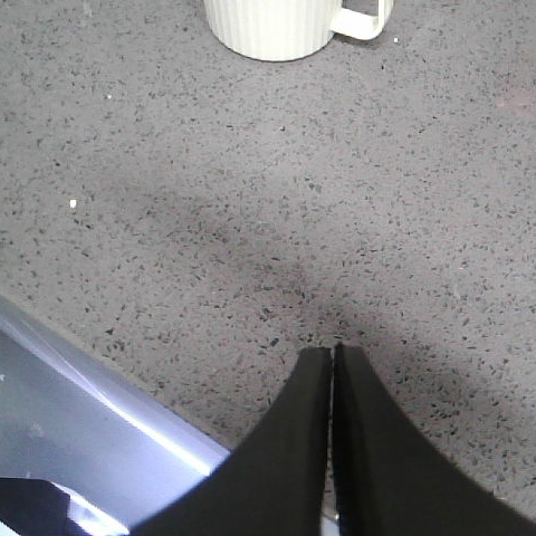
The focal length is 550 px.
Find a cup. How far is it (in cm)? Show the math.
Pixel: (270, 30)
Opposite edges: (212, 30), (381, 30)
Apparent size = 381 - 212 = 169 px
Physical size ≈ 9.0 cm
Depth = focal length × physical size / apparent size = 550 × 9.0 / 169 = 29.3 cm
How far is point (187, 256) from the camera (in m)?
0.238
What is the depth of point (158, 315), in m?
0.224
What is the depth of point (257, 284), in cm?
23.4
